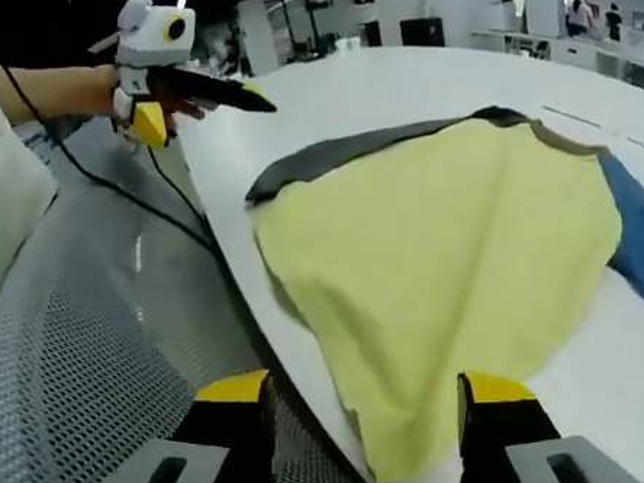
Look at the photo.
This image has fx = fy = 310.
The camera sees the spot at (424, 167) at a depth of 322 mm.
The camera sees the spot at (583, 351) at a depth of 129 mm.
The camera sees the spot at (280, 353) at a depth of 201 mm.
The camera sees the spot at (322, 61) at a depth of 1360 mm.
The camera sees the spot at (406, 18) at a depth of 2434 mm.
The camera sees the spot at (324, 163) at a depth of 379 mm.
